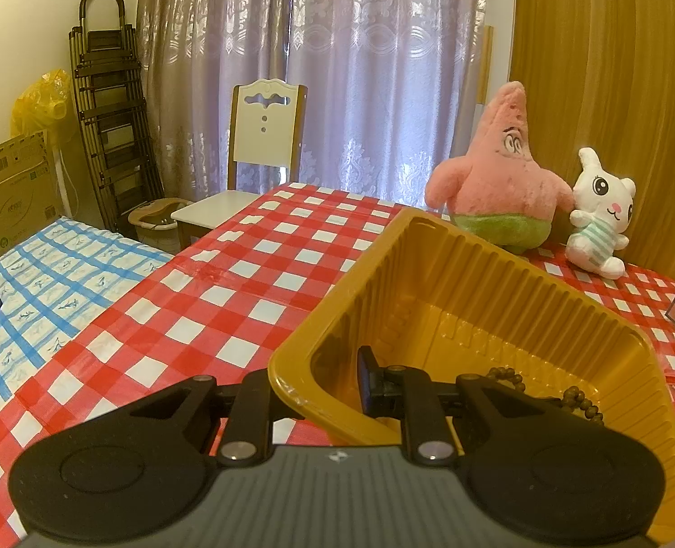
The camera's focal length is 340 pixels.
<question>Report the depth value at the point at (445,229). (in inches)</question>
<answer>9.9 in</answer>
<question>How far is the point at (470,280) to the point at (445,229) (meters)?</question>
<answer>0.046 m</answer>
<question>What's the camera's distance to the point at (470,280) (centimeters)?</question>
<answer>25.7 cm</answer>
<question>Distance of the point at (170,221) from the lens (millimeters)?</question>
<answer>1593 mm</answer>
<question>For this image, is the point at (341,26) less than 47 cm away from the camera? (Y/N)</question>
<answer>N</answer>
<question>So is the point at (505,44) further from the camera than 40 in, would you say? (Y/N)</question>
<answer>N</answer>
